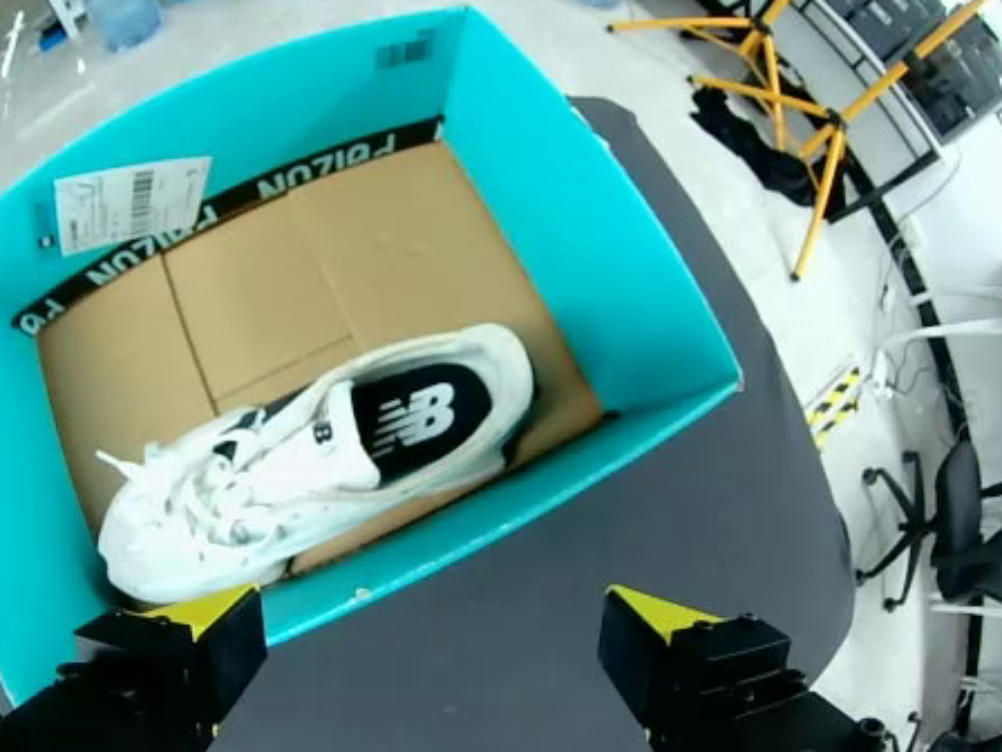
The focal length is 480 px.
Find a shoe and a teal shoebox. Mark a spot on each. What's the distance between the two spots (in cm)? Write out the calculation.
Shoe: pixel (215, 513), depth ≈ 22.7 cm
Teal shoebox: pixel (435, 77), depth ≈ 27.3 cm
Difference across the image ≈ 31.7 cm
Depth difference = 27.3 - 22.7 = 4.6 cm
Straight-line distance = sqrt(difference across the image^2 + depth difference^2) = sqrt(31.7^2 + 4.6^2) = 32.0 cm
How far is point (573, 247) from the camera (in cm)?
27.4
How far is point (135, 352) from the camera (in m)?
0.308
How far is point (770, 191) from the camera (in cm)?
138.1
